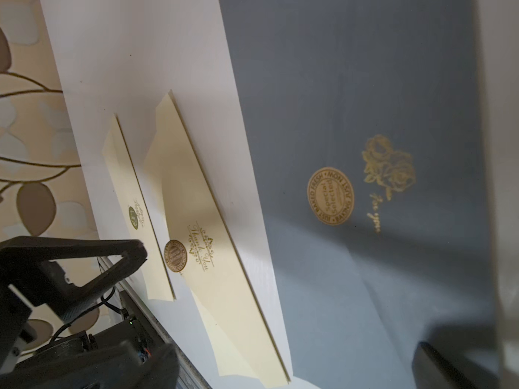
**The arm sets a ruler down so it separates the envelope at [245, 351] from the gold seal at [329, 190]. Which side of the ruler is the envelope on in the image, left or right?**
left

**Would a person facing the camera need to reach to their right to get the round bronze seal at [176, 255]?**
yes

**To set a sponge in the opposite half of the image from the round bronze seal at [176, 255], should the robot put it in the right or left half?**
right

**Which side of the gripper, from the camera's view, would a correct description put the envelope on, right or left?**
left

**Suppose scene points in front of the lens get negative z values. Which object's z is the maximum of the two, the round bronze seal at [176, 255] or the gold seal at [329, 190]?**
the gold seal

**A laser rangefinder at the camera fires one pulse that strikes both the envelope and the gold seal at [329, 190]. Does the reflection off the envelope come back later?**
yes

